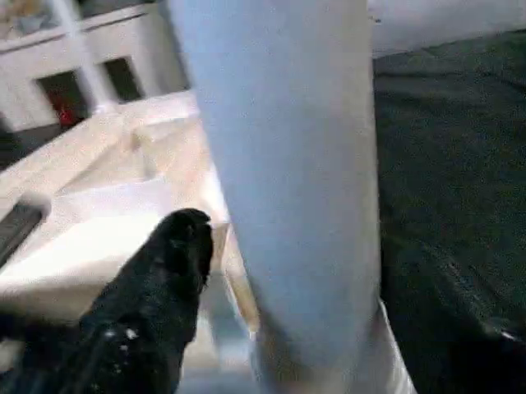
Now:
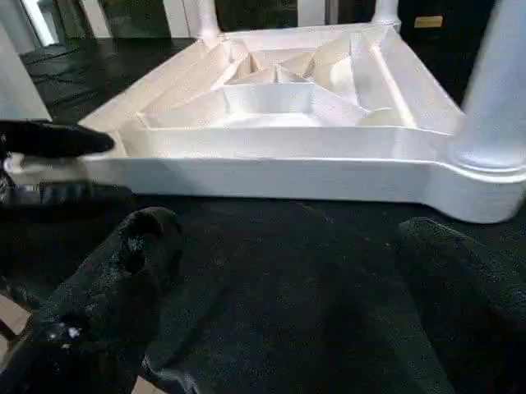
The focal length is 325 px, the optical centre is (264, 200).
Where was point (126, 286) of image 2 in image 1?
on the gripper
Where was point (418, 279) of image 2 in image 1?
on the gripper
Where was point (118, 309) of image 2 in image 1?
on the gripper
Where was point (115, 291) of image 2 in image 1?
on the gripper
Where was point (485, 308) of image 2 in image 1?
on the gripper
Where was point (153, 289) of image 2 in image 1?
on the gripper
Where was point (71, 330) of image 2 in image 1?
on the gripper
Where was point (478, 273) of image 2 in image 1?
on the gripper
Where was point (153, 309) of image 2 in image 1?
on the gripper
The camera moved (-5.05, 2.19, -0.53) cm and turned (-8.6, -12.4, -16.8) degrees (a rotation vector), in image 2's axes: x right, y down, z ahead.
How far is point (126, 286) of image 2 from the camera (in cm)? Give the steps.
Match in image 1: it moves with the camera, so can't triangulate
Estimated depth ≈ 6.6 cm
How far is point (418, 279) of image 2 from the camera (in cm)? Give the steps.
Match in image 1: it moves with the camera, so can't triangulate
Estimated depth ≈ 8.4 cm
